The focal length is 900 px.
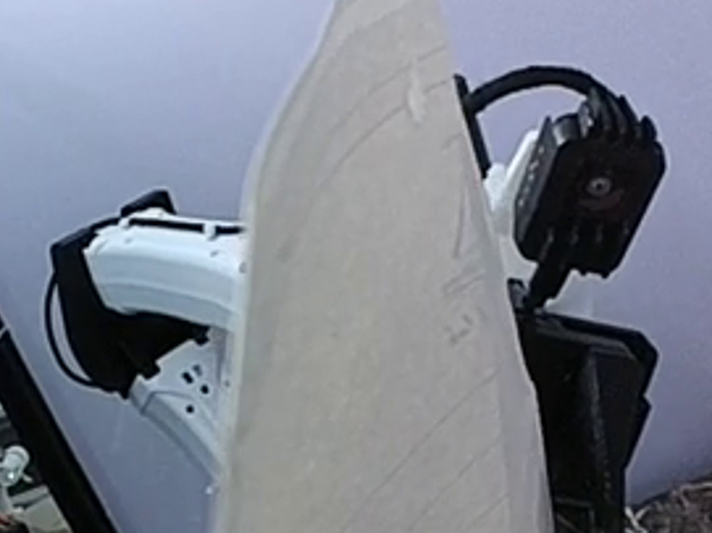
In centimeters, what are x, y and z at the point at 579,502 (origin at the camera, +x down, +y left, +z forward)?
(7.3, -7.3, 27.6)

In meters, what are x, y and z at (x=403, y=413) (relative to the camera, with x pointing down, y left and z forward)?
(0.019, -0.006, 0.117)

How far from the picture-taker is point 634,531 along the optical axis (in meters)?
0.749

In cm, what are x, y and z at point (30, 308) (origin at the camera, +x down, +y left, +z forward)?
(3.6, 29.4, 77.7)

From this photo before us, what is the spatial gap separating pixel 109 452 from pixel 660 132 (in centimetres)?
58.5

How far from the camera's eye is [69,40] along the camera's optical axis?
0.717 m

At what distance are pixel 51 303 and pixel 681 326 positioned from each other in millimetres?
558

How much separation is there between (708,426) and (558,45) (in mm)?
379

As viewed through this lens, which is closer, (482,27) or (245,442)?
(245,442)

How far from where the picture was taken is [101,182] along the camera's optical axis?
0.748 metres

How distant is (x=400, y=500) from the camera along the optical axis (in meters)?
0.117

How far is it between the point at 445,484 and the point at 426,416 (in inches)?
0.44

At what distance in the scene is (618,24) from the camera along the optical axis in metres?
0.731

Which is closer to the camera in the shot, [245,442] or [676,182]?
[245,442]

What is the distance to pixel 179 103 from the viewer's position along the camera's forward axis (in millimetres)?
734

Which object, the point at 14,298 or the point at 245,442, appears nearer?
the point at 245,442

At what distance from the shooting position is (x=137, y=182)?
2.456ft

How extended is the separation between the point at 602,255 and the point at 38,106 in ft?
1.890

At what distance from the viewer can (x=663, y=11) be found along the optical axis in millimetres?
729

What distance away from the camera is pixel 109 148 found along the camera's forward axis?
741 millimetres

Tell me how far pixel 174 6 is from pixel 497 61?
0.270m
